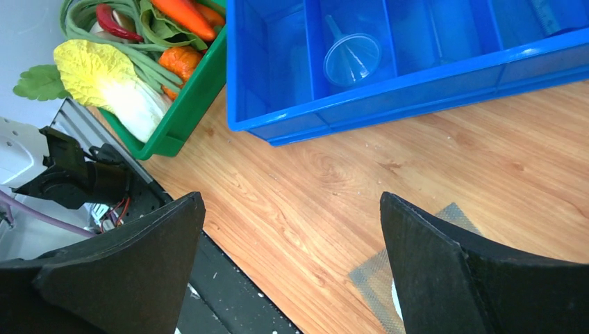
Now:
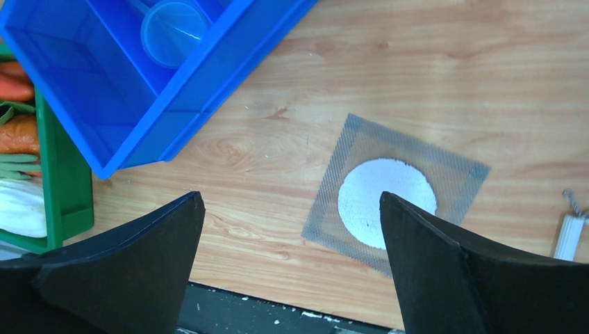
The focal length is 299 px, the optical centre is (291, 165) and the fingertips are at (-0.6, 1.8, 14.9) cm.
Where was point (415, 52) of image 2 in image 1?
[544, 189]
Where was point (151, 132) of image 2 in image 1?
[289, 119]
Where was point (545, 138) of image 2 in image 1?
out of view
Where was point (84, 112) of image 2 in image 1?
[245, 74]
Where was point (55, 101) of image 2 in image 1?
[233, 55]
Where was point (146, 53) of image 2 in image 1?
[323, 64]
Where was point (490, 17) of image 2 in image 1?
out of view
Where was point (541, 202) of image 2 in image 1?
out of view
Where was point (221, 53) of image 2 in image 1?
[385, 97]
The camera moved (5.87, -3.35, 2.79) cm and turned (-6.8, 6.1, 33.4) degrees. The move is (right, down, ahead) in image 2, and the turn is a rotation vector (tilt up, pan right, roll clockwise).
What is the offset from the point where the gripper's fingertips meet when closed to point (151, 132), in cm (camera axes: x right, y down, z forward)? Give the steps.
In image 1: (289, 119)
Lens distortion: small
Corrected for the turn = (289, 119) rotated by (6.8, -6.1, -33.4) degrees = (222, 101)
Shift in x = 222 − 151 = 71 px
Pixels from centre = 222 − 291 = -69 px
Depth = (focal length × move right − pixels from centre × move ahead) / shift = (299 × 5.87 − (-69) × 2.79) / 71 = (1755.13 − (-192.51)) / 71 = 1947.64 / 71 = 27.4 cm
Right of the camera = (x − centre x) × depth / focal length = (151 − 291) × 27.4 / 299 = -12.8 cm
Down from the camera = (y − centre y) × depth / focal length = (132 − 165) × 27.4 / 299 = -3.0 cm
Offset = (right, down, depth) − fingertips = (-12.8, -3.0, 27.4) − (-0.6, 1.8, 14.9) = (-12.2, -4.8, 12.5) cm
Between the fingers? no
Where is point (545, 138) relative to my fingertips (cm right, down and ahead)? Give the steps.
In image 1: out of view, so can't triangulate
Estimated depth ≈ 22.1 cm
Right of the camera ≈ 19.0 cm
Down from the camera ≈ -2.0 cm
Offset = (right, down, depth) − fingertips = (19.0, -2.0, 22.1) − (-0.6, 1.8, 14.9) = (19.6, -3.8, 7.2) cm
Between the fingers? no
